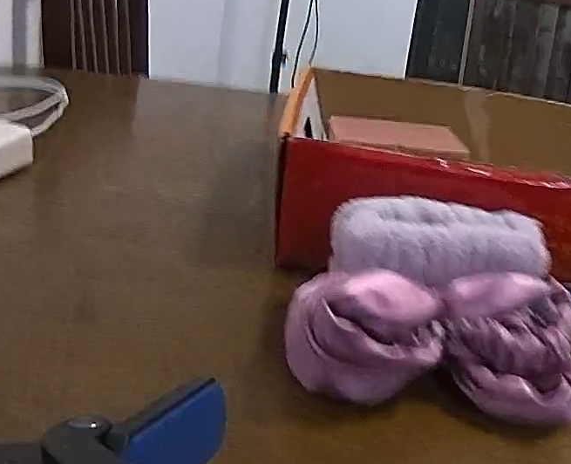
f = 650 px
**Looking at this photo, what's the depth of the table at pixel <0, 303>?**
roughly 28.6 centimeters

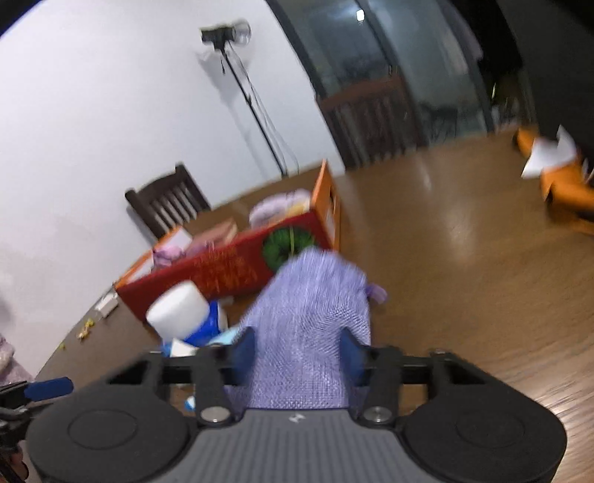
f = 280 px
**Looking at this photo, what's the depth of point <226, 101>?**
roughly 165.4 centimeters

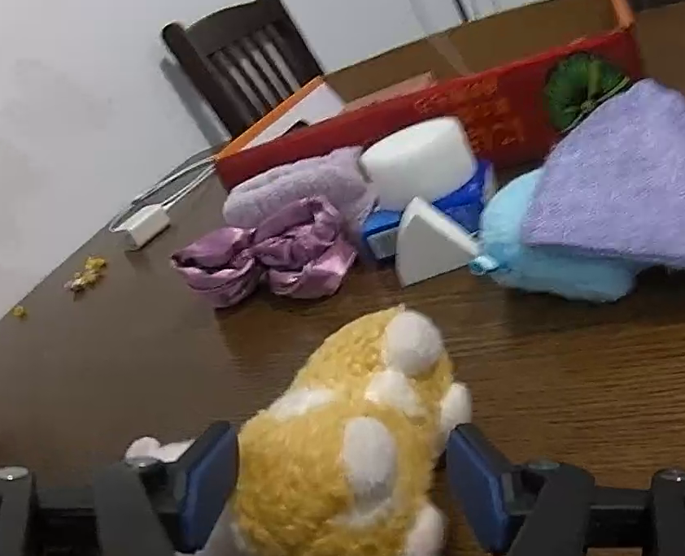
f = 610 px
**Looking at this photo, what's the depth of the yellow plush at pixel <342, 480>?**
roughly 12.1 centimeters

